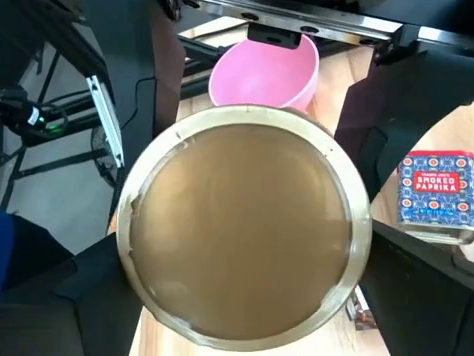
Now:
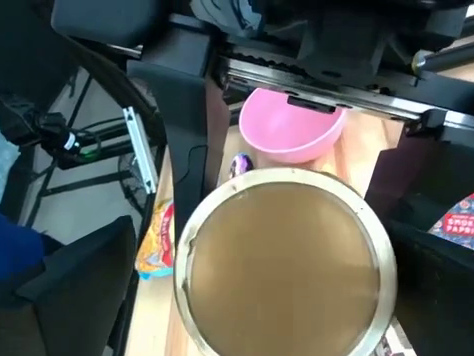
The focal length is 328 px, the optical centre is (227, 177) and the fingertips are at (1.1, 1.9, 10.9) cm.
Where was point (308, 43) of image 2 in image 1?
out of view
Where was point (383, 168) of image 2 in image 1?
[352, 103]
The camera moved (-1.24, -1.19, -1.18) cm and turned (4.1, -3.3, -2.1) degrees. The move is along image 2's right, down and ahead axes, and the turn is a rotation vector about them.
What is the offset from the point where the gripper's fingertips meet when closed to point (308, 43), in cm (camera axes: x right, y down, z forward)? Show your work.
Same point in image 1: out of view, so can't triangulate
Estimated depth ~ 9.8 cm
Right of the camera = (x - centre x) * depth / focal length = (308 - 227) * 9.8 / 328 = 2.4 cm
Down from the camera = (y - centre y) * depth / focal length = (43 - 177) * 9.8 / 328 = -4.0 cm
From the fingertips = (right, down, depth) - fingertips = (2.4, -4.0, 9.8) - (1.1, 1.9, 10.9) = (1.3, -5.9, -1.1) cm
If I closed now, would that point be between the fingertips? no
